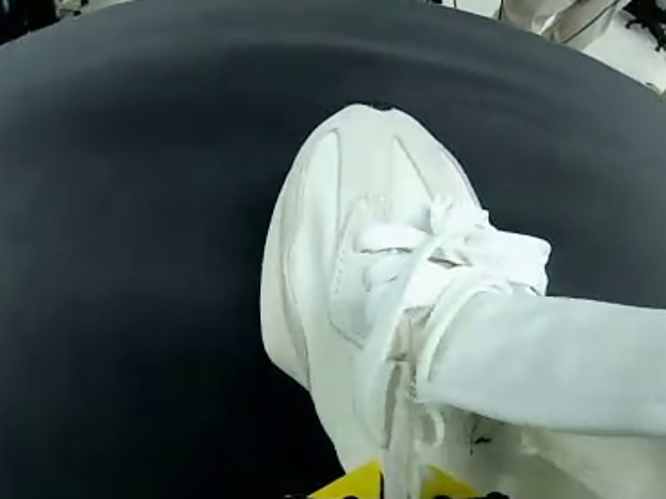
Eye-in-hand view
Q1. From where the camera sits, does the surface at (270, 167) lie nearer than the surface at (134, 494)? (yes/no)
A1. No

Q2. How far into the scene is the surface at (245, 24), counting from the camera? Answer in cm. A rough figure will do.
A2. Roughly 32 centimetres

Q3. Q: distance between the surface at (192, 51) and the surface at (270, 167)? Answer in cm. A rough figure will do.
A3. Roughly 17 centimetres

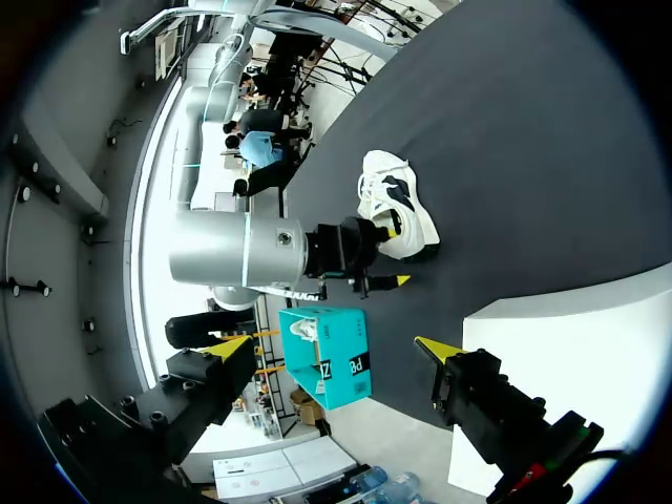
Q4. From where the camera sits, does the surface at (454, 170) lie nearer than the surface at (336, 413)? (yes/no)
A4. Yes

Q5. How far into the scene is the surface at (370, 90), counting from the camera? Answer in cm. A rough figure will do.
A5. Roughly 54 centimetres

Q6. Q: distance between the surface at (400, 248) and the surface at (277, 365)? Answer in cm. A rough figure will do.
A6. Roughly 354 centimetres

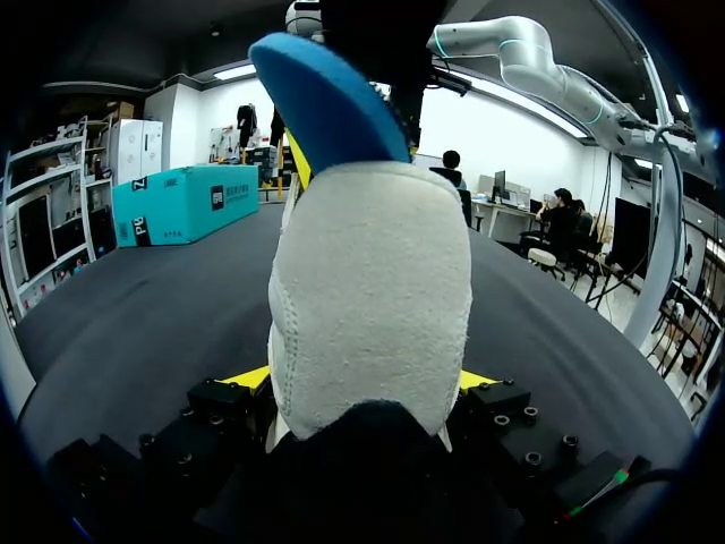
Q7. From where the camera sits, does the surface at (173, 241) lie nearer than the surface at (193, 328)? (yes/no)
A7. No

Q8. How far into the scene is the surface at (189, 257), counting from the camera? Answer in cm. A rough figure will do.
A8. Roughly 32 centimetres

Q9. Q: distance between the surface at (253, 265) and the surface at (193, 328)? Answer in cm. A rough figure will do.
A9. Roughly 15 centimetres

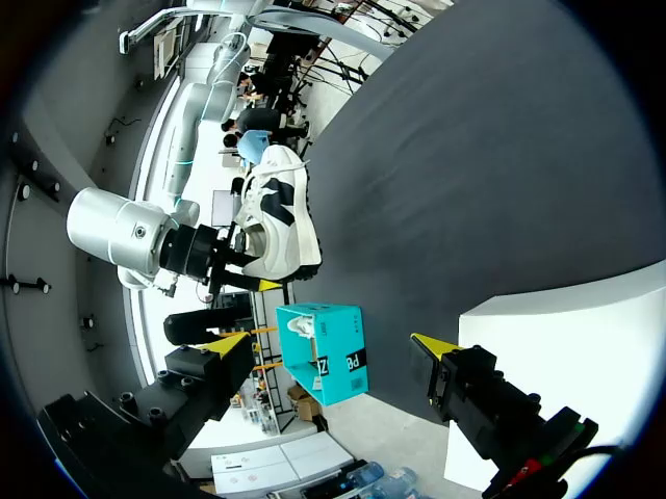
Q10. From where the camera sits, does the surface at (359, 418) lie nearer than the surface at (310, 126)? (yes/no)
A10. Yes

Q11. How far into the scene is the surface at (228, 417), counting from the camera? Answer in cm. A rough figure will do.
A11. Roughly 270 centimetres

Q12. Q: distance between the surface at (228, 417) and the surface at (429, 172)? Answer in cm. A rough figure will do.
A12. Roughly 424 centimetres

